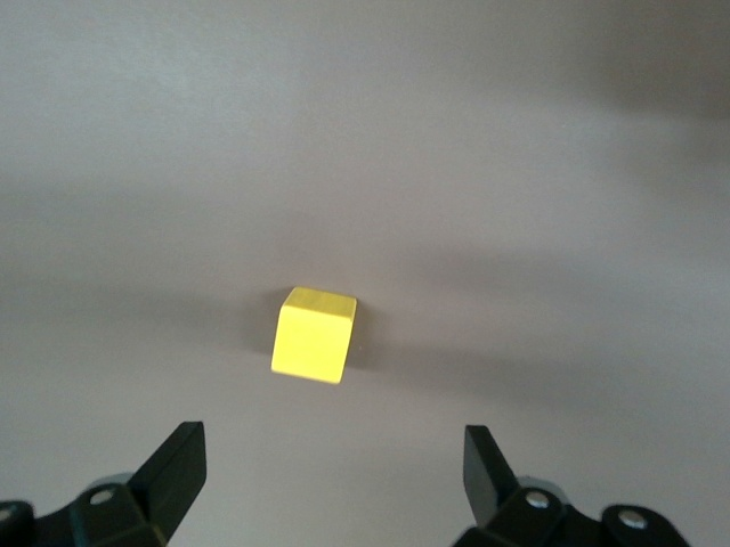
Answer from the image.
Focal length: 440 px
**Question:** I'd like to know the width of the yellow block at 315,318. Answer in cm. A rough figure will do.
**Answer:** About 5cm.

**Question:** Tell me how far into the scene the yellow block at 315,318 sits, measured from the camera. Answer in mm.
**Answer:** Around 297mm.

